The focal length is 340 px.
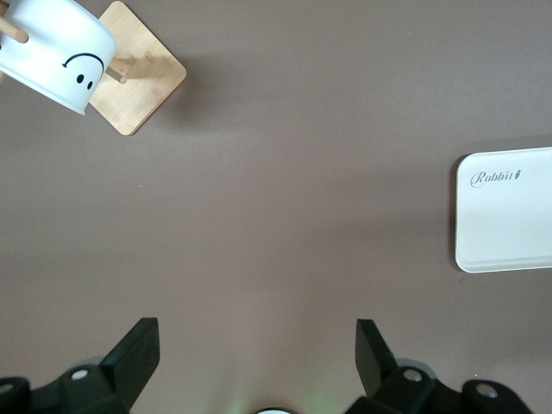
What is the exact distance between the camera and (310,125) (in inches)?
22.94

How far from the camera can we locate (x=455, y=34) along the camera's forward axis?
0.548m

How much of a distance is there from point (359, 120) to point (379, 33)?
14.4 centimetres

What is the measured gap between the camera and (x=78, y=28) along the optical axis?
0.305 meters

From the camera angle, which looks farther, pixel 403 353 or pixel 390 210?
pixel 403 353

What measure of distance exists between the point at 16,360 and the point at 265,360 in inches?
20.20

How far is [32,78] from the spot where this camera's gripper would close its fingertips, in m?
0.312

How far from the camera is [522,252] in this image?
2.000 ft

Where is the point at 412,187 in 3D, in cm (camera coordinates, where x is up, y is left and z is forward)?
(4.1, -24.0, 59.7)

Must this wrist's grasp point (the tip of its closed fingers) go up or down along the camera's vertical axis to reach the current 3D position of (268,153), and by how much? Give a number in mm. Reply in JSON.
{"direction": "up", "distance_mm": 164}

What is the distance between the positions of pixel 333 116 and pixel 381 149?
0.103m

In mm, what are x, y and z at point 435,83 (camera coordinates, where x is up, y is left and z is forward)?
(216, -265, 563)

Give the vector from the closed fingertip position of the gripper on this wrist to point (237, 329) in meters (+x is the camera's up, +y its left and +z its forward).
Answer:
(-0.172, 0.071, 0.495)

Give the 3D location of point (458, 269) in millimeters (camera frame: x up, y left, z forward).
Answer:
(-110, -337, 623)

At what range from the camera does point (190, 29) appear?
1.832 ft

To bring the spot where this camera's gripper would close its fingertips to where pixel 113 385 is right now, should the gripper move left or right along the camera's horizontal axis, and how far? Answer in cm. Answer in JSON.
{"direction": "left", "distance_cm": 4.6}

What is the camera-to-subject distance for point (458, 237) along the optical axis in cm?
60.6

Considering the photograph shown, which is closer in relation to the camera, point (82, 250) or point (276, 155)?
point (276, 155)

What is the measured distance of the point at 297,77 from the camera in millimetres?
568

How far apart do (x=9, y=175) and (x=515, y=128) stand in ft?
2.995

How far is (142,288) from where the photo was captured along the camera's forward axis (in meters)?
0.648

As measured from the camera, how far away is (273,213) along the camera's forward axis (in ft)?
2.011

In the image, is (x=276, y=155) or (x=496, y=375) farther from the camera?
(x=496, y=375)

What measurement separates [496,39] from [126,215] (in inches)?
27.99

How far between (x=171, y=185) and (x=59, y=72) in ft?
1.024
